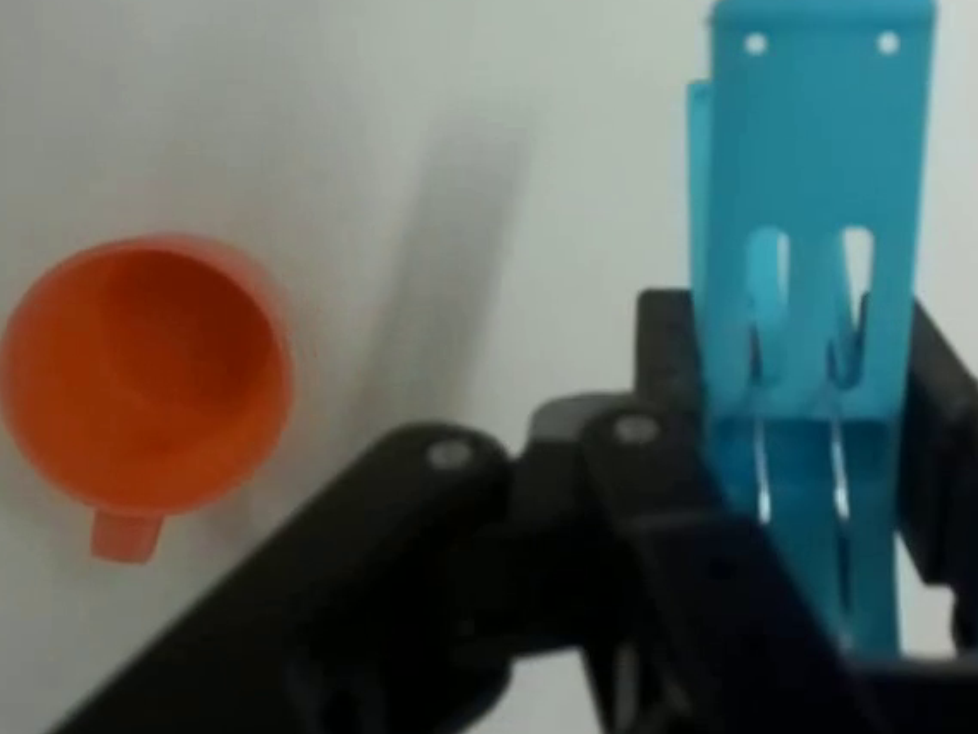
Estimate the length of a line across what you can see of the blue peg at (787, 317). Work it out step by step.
Physical size ≈ 2.4 cm
Endpoints: (698, 312), (911, 324)
Size in the image = √((911 - 698)² + (324 - 312)²) = 213 px
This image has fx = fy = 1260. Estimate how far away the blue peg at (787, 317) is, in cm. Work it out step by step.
Depth = focal length · physical size / size in the image = 1260 · 2.4 / 213 = 14.2 cm
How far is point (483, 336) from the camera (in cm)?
30.0
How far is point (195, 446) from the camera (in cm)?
28.7
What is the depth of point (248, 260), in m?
0.29
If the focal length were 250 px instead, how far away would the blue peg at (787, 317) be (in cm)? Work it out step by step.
Depth = focal length · physical size / size in the image = 250 · 2.4 / 213 = 2.8 cm
